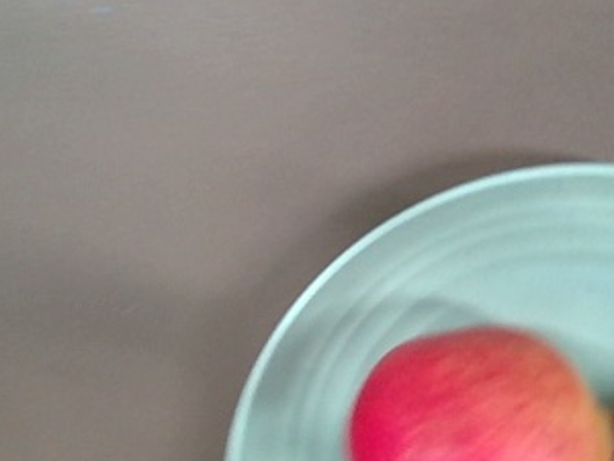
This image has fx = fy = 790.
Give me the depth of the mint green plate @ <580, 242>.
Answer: about 9.7in
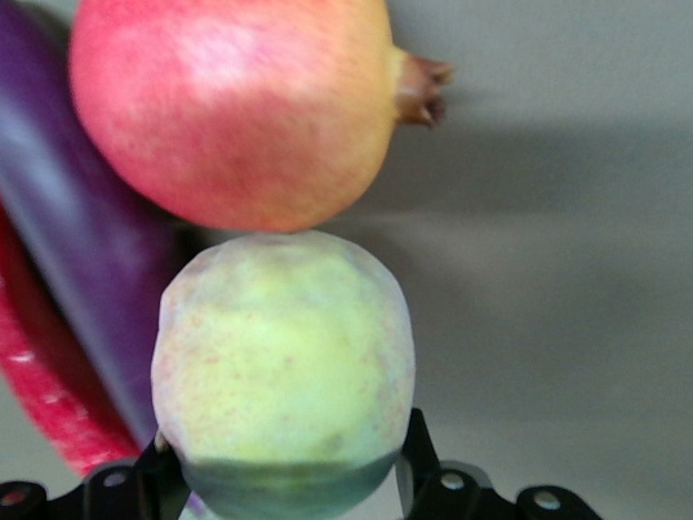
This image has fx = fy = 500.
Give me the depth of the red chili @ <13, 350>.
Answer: about 6.3in
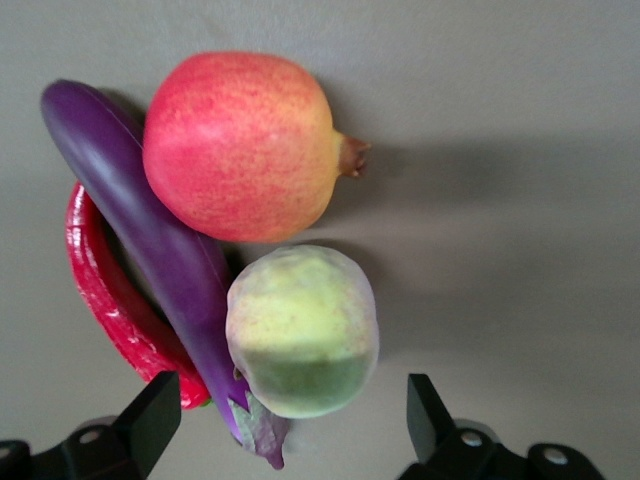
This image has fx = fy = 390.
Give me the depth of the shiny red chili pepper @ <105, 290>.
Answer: about 7.9in
